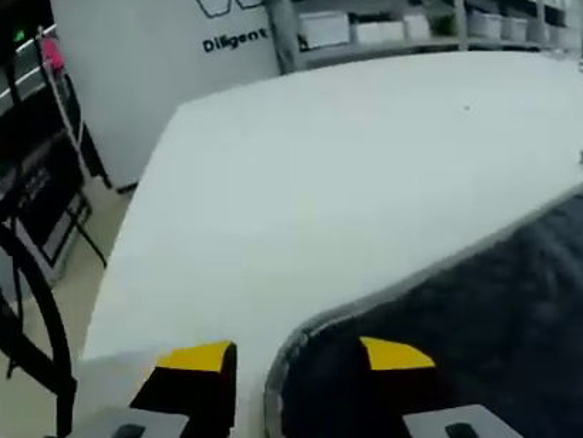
[request] From the camera, how far is the spot at pixel 191,310 (mm)?
[reply] Approximately 181 mm
[request] Of the two, the spot at pixel 218,134 and the spot at pixel 147,269, which is closest to the camera?
[reply] The spot at pixel 147,269
[request] what's the real distance the spot at pixel 219,115 to the spot at pixel 70,71
[mm]
[reply] Approximately 2094 mm
[request] distance from camera to the spot at pixel 219,115 (mm)?
[reply] Approximately 579 mm
[request] How far apart, point to point, are the spot at pixel 147,269 and the spot at pixel 249,435 (mm)?
[reply] Approximately 160 mm
[request] Which of these is closer to the viewer: the spot at pixel 249,435 or the spot at pixel 70,71?
[reply] The spot at pixel 249,435
[request] Depth reading at the spot at pixel 398,243 (mm)?
[reply] Approximately 194 mm
